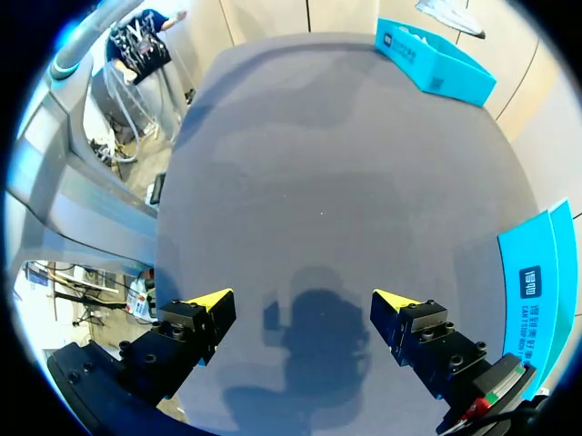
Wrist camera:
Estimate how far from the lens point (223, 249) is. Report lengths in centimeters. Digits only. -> 26.4
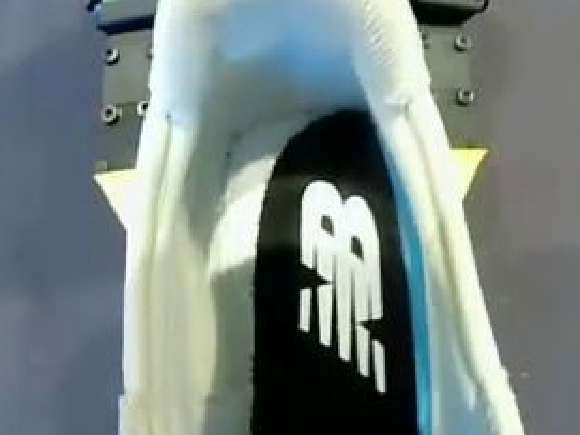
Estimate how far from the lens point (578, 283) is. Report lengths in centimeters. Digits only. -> 16.8
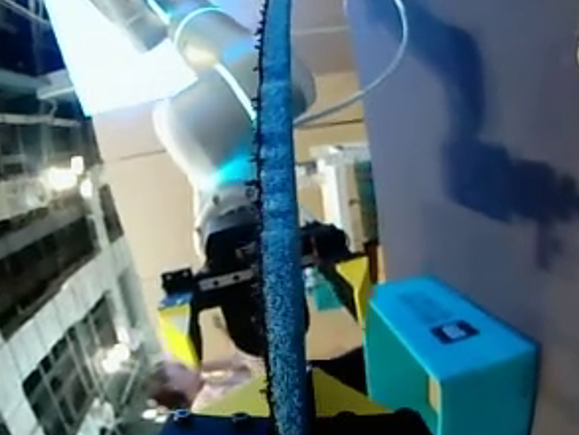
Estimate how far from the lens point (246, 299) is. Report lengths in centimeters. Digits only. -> 29.9
